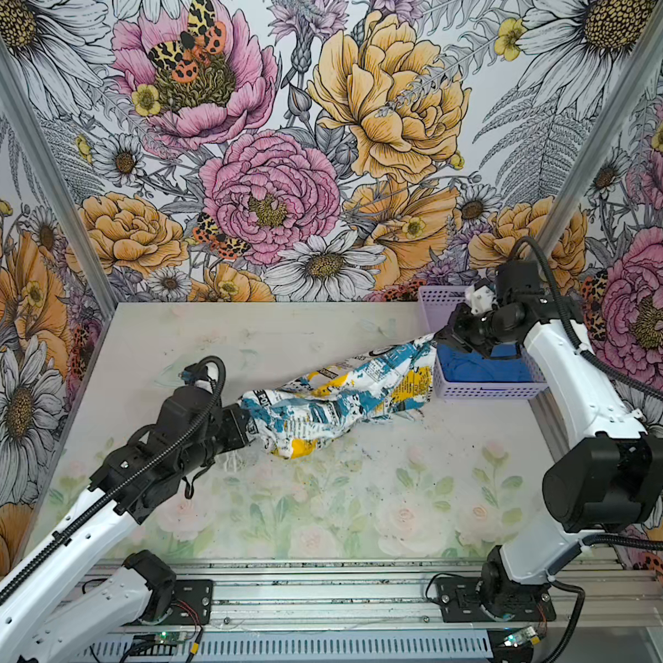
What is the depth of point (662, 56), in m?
0.763
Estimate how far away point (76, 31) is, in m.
0.761
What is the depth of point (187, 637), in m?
0.719
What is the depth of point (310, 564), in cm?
82.1
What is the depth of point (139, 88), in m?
0.833
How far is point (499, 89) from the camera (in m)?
0.839
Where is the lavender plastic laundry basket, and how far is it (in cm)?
(440, 303), 120.7 cm
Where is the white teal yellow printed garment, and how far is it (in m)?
(295, 417), 0.768 m
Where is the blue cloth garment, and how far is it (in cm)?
(463, 364), 105.4 cm
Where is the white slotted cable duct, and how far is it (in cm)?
(443, 646), 71.8 cm
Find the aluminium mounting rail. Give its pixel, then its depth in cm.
(278, 594), 78.1 cm
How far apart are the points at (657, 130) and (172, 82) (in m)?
0.922
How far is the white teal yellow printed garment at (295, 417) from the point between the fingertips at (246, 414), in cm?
9.2
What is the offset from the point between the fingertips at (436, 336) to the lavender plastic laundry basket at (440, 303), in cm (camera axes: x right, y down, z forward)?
13.2, -10.0, 35.9
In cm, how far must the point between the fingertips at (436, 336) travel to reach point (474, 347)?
10.4
